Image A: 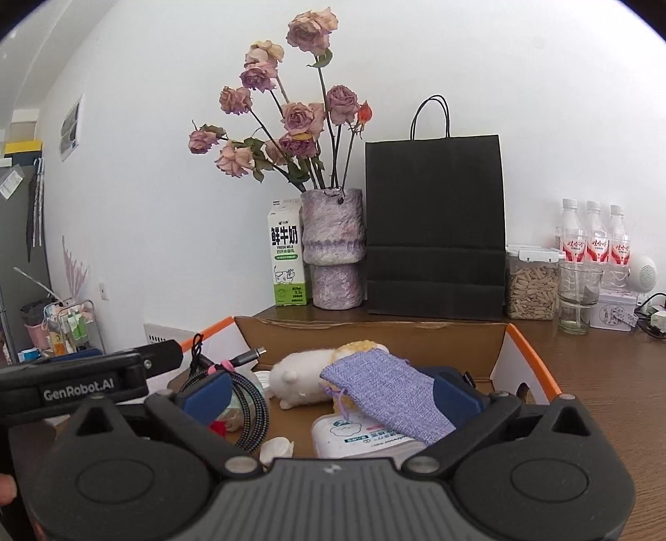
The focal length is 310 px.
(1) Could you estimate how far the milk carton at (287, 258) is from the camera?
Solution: 65.8 centimetres
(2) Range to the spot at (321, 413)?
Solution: 28.5 centimetres
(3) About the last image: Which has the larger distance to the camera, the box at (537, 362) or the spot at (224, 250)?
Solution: the spot at (224, 250)
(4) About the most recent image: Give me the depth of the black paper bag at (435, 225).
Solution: 51.1 centimetres
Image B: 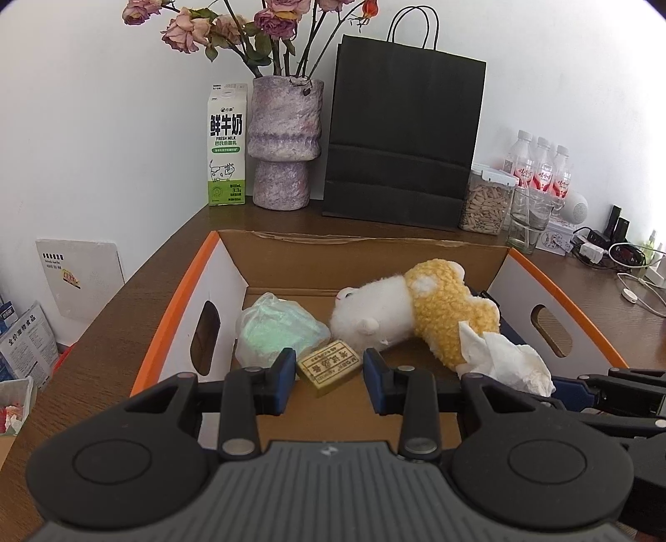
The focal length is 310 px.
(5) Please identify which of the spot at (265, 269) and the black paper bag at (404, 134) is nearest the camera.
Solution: the spot at (265, 269)
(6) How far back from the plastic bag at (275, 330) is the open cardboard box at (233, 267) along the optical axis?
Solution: 9.6 centimetres
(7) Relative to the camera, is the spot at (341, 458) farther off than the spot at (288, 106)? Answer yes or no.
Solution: no
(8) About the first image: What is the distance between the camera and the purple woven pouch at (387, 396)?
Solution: 21.3 centimetres
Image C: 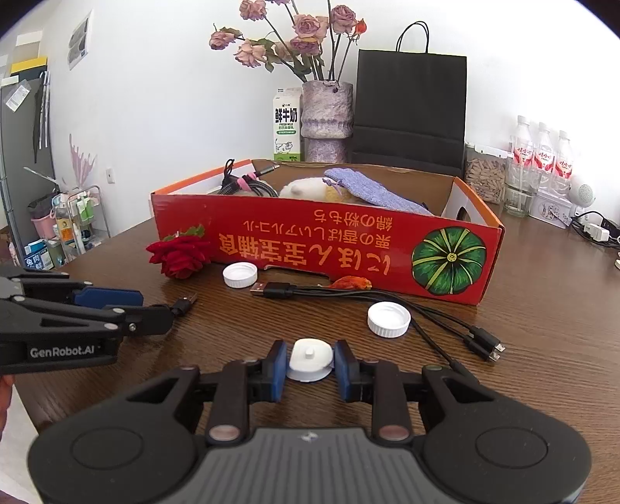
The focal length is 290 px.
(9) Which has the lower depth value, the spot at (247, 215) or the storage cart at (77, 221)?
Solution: the spot at (247, 215)
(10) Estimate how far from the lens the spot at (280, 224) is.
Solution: 23.0 centimetres
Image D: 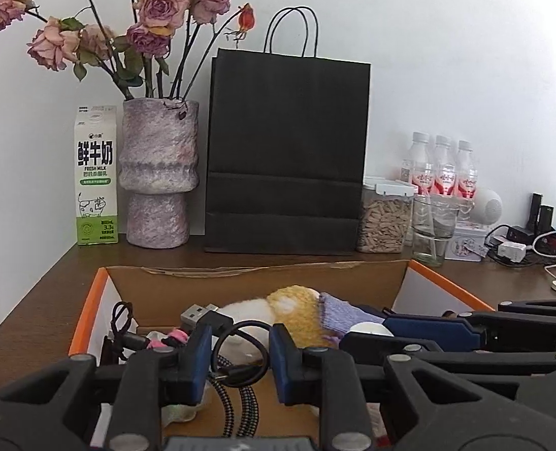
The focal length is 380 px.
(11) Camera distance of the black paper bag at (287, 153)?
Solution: 59.7 centimetres
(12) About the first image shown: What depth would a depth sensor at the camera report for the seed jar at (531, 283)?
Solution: 46.2 centimetres
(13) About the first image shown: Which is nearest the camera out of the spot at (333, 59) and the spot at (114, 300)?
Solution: the spot at (333, 59)
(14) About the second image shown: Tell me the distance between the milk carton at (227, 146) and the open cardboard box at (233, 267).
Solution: 32.1 centimetres
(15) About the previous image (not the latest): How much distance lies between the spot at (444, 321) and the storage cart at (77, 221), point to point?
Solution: 179.7 centimetres
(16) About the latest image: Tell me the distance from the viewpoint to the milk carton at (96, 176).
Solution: 56.2 centimetres
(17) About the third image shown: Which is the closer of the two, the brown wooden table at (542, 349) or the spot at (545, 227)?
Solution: the brown wooden table at (542, 349)
